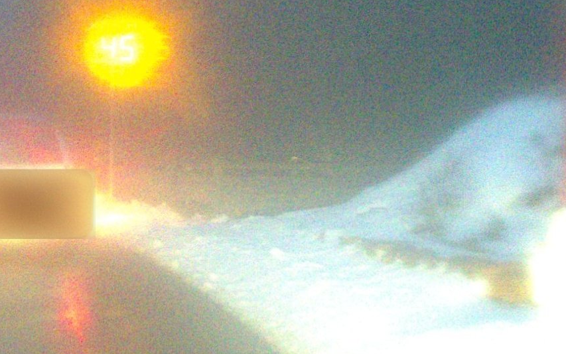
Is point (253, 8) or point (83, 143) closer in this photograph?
point (83, 143)

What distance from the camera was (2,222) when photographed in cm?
2096

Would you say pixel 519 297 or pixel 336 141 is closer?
pixel 519 297

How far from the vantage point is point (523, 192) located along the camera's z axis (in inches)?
798

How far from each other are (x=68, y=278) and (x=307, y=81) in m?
6.95

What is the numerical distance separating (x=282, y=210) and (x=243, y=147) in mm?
918

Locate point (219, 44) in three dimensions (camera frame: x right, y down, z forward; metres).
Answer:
(-0.81, -1.69, 29.20)

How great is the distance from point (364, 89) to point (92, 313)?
7.59 metres

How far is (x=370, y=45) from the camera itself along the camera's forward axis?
87.9 feet

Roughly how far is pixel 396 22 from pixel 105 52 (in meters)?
5.68

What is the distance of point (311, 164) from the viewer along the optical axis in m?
26.6

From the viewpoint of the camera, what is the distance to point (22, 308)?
20987 millimetres

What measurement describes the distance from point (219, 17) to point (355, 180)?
354 centimetres

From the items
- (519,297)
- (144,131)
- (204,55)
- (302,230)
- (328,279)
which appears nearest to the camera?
(519,297)

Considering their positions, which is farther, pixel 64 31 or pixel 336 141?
pixel 64 31

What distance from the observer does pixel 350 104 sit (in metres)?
27.9

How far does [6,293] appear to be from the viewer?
2104 centimetres

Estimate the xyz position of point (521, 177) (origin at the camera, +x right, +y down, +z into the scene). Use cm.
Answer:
(213, 0, 2055)

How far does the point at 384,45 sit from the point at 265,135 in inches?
70.8

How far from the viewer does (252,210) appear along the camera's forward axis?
26.3 m

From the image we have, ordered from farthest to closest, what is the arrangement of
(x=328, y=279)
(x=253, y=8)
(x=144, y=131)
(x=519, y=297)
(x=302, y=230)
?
(x=144, y=131)
(x=253, y=8)
(x=302, y=230)
(x=328, y=279)
(x=519, y=297)

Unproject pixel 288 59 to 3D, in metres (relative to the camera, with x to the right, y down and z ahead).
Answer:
(0.07, -1.40, 27.26)

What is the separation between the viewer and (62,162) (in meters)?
21.3
